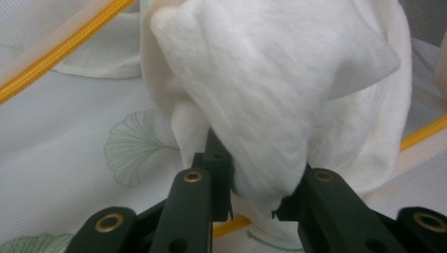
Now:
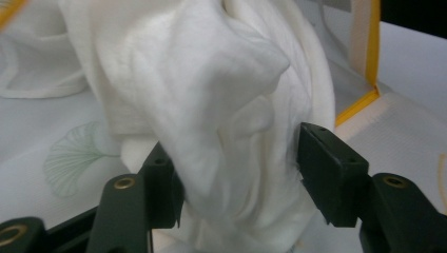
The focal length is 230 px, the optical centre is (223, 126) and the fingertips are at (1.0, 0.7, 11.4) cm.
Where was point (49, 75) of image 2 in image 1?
[108, 55]
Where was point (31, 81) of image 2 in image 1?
[89, 59]
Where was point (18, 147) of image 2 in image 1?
[77, 125]
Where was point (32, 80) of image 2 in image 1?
[91, 58]
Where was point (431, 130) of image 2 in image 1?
out of view
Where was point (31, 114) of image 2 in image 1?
[88, 93]
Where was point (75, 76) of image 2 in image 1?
[136, 59]
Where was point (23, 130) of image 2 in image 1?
[81, 108]
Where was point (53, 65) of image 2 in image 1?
[114, 46]
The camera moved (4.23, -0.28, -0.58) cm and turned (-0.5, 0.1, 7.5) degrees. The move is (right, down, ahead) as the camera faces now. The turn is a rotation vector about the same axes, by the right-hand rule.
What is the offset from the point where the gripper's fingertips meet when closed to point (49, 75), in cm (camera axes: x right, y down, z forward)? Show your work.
In image 1: (108, 55)
Lens distortion: small
With the camera's turn undone = (108, 55) rotated by (0.5, -0.1, -7.5) degrees = (99, 68)
Disparity in x = 99 - 49 = 50 px
Pixels from centre = 99 - 223 = -124 px
Depth = (focal length · move right - pixels from centre · move ahead) / disparity = (230 · 4.23 - (-124) · (-0.58)) / 50 = (972.9 - 71.92) / 50 = 900.98 / 50 = 18.0 cm
Right of the camera ≈ -13.9 cm
Down from the camera ≈ -4.1 cm
From the fingertips = (right, down, depth) - fingertips = (-13.9, -4.1, 18.0) - (1.0, 0.7, 11.4) = (-14.9, -4.8, 6.6) cm
Between the fingers? no
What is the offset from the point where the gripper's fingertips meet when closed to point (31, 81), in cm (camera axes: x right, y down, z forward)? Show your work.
In image 1: (89, 59)
Lens distortion: small
With the camera's turn undone = (89, 59) rotated by (0.5, -0.1, -7.5) degrees = (80, 75)
Disparity in x = 80 - 31 = 49 px
Pixels from centre = 80 - 223 = -143 px
Depth = (focal length · move right - pixels from centre · move ahead) / disparity = (230 · 4.23 - (-143) · (-0.58)) / 49 = (972.9 - 82.94) / 49 = 889.96 / 49 = 18.2 cm
Right of the camera ≈ -15.5 cm
Down from the camera ≈ -3.6 cm
From the fingertips = (right, down, depth) - fingertips = (-15.5, -3.6, 18.2) - (1.0, 0.7, 11.4) = (-16.5, -4.3, 6.8) cm
Between the fingers? no
